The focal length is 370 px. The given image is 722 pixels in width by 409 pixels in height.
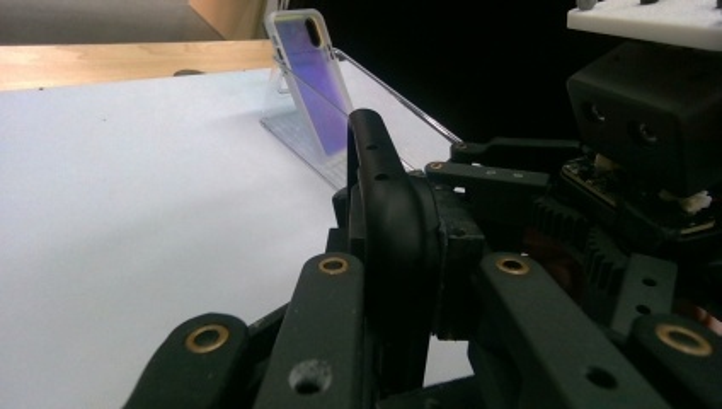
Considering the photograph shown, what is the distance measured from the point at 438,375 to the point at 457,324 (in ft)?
0.672

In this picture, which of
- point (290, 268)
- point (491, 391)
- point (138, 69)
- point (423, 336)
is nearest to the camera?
point (491, 391)

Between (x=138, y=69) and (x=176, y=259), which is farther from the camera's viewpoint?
(x=138, y=69)

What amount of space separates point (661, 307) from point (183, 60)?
19.80 inches

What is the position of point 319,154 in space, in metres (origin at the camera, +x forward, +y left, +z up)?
(0.370, 0.042, 0.051)

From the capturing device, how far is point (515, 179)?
139mm

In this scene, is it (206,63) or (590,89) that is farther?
(206,63)

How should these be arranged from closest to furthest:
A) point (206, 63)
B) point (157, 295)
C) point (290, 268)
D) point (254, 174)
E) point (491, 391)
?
point (491, 391), point (157, 295), point (290, 268), point (254, 174), point (206, 63)

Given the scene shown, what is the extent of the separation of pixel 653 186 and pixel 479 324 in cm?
7.7

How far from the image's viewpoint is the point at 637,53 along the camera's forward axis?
10.5 centimetres

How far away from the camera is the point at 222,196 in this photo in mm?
298

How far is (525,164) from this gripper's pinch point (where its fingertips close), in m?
0.082

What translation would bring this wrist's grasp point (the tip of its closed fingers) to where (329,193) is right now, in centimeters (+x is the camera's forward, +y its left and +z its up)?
(23.7, 4.0, 1.3)

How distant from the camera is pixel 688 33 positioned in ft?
0.270

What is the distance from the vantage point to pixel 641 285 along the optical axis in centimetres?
9.2

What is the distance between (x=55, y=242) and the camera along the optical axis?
0.732 feet

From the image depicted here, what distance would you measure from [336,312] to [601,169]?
11.4 cm

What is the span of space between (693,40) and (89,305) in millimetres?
276

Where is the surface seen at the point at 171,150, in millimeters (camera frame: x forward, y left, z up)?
(310, 160, 46)

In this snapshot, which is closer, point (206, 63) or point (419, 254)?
point (419, 254)

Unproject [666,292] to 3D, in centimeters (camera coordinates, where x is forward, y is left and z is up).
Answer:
(8.9, -7.4, -2.1)

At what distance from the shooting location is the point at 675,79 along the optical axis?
0.305 feet

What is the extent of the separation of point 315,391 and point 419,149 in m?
0.437

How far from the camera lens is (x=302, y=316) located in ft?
0.197

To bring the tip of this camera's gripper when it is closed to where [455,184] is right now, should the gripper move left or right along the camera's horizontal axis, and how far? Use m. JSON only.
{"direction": "right", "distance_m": 0.028}

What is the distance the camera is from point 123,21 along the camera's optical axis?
1.594 meters

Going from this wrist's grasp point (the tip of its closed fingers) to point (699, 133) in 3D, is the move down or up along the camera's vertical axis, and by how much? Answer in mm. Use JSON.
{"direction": "up", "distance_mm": 19}
